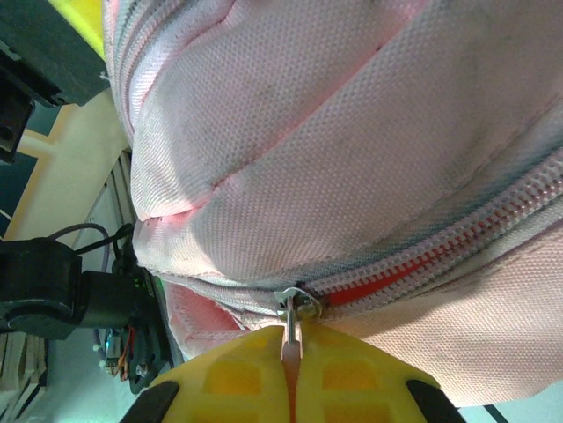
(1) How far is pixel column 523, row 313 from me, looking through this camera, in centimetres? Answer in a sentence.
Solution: The depth of pixel column 523, row 313 is 9.4 centimetres.
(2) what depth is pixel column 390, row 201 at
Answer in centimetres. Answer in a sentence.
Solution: Pixel column 390, row 201 sits 8.1 centimetres from the camera.
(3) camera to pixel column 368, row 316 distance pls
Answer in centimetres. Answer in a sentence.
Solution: Pixel column 368, row 316 is at a depth of 10.2 centimetres.
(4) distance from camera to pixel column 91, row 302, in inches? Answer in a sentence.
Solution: Looking through the camera, pixel column 91, row 302 is about 14.1 inches away.
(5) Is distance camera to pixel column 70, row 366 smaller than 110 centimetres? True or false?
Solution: True.
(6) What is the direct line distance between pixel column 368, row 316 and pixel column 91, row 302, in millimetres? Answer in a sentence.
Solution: Taking depth into account, pixel column 368, row 316 and pixel column 91, row 302 are 345 millimetres apart.
